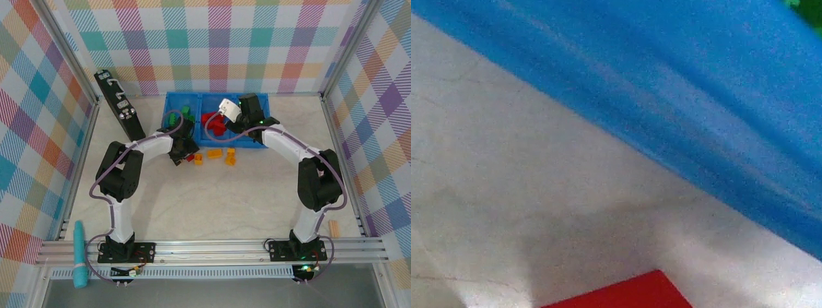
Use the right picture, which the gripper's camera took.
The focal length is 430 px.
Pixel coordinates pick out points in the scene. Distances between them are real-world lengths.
Between the spot at pixel [708, 237] and the spot at pixel [600, 133], the distance is four centimetres.
The spot at pixel [600, 133] appears at a camera distance of nine centimetres.
The scene depth at the spot at pixel [527, 120] is eight centimetres.
